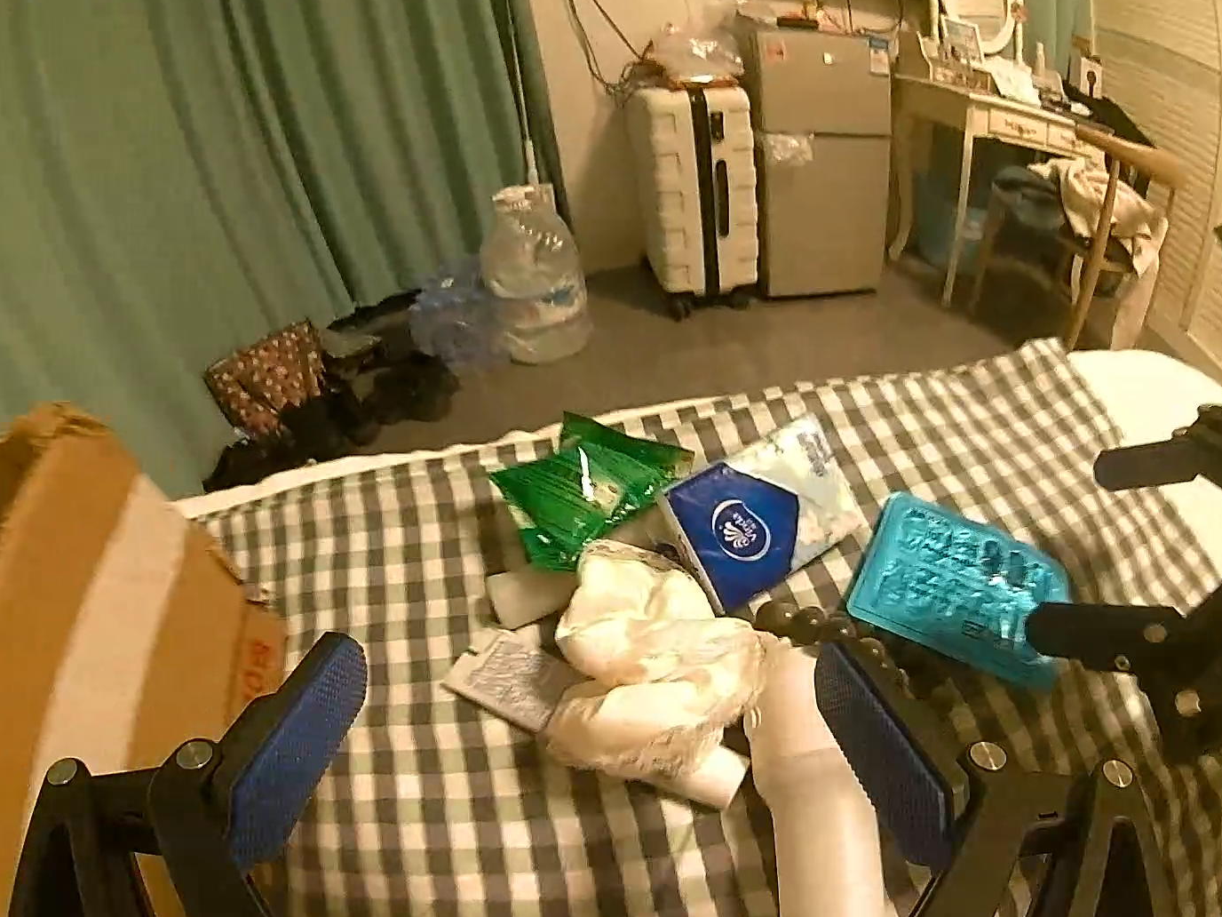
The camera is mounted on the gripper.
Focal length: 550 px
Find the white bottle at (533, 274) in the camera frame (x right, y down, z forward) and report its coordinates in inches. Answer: [-5.0, -19.3, 47.6]
